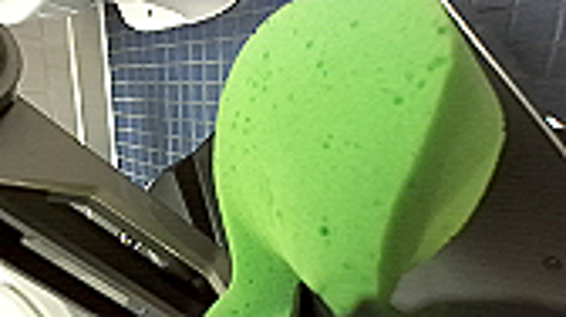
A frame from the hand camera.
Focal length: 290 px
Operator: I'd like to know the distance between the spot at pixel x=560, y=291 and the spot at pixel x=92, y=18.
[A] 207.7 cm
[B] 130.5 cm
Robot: [B] 130.5 cm
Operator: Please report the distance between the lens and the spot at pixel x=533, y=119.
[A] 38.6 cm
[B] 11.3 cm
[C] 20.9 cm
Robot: [C] 20.9 cm
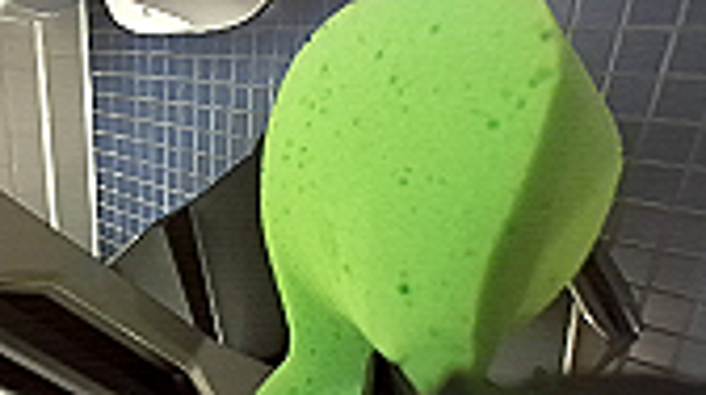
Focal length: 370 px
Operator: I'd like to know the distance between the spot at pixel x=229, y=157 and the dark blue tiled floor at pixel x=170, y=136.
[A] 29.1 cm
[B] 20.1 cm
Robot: [B] 20.1 cm
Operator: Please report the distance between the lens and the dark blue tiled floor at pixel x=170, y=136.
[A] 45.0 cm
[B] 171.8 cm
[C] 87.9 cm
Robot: [C] 87.9 cm
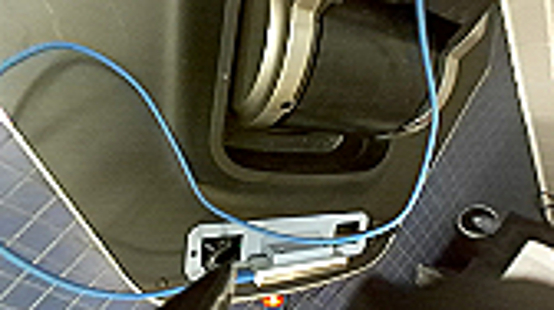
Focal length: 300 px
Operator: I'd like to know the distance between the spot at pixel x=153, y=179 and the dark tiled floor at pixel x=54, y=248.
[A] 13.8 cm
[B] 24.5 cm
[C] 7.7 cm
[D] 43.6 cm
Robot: [D] 43.6 cm
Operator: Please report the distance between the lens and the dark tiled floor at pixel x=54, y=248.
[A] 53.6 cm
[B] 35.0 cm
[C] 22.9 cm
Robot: [A] 53.6 cm
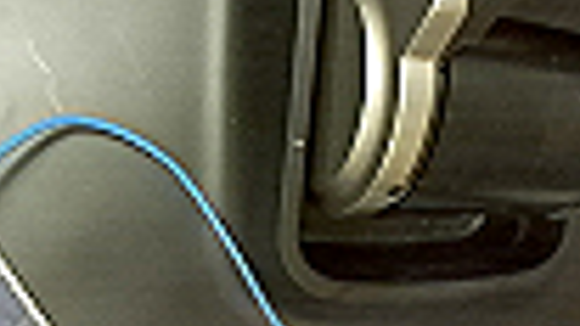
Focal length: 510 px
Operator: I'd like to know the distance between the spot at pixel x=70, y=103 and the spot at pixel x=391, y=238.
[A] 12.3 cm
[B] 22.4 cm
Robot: [B] 22.4 cm
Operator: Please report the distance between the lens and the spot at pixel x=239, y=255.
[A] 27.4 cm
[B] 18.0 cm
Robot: [A] 27.4 cm
